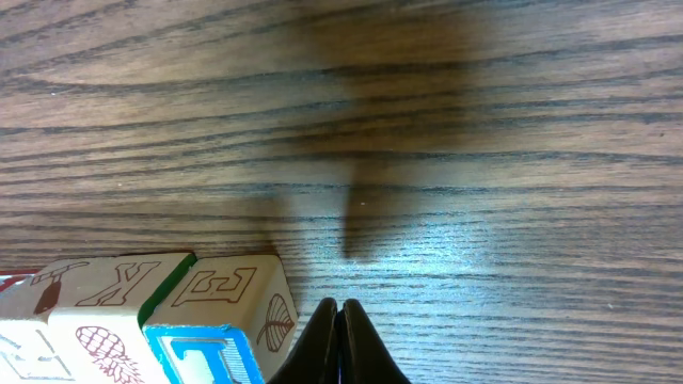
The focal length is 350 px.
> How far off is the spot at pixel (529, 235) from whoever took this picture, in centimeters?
That's 9.5 cm.
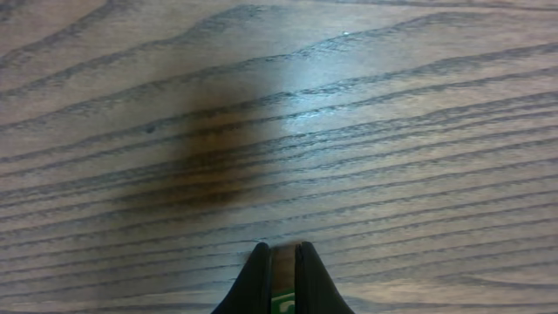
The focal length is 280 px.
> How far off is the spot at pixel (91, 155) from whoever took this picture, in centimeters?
That's 11.1 cm.
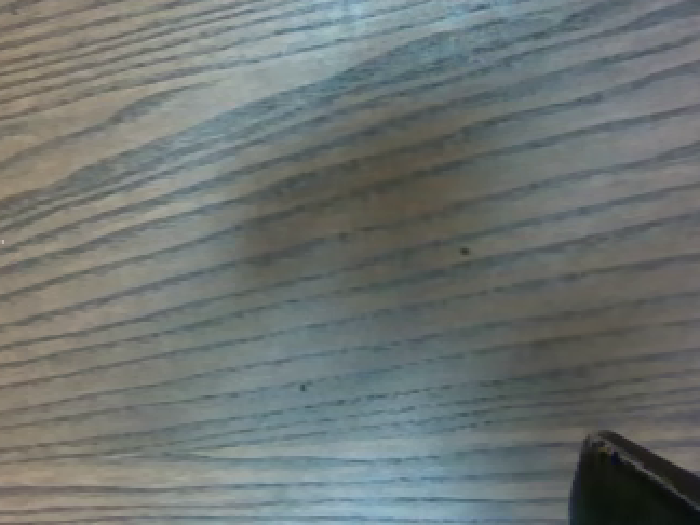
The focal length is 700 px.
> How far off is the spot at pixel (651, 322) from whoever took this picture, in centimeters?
That's 21.5 cm.
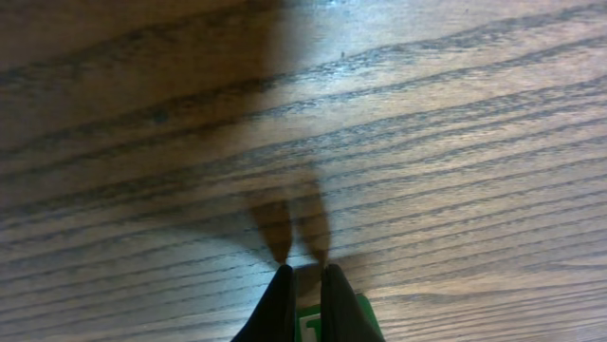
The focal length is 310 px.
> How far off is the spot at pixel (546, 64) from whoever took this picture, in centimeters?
That's 8.1 cm.
